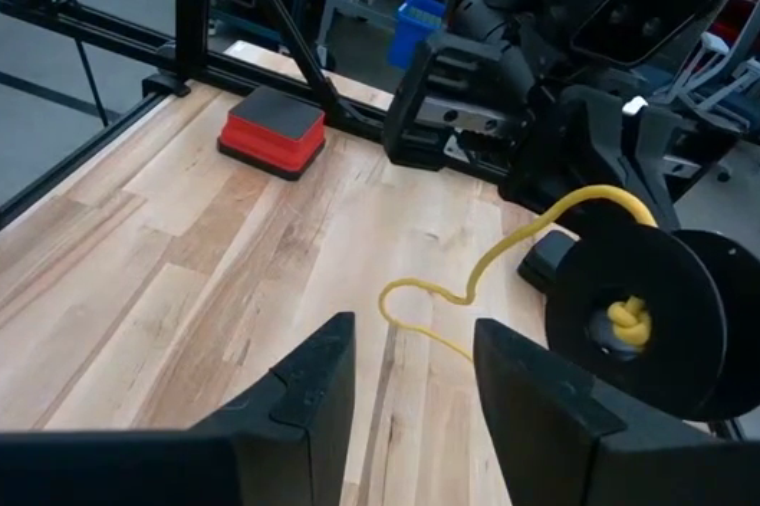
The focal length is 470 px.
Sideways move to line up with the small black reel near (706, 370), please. Right 0.080 metres
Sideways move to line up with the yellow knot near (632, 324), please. Right 0.071 metres
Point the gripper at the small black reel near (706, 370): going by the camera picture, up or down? Down
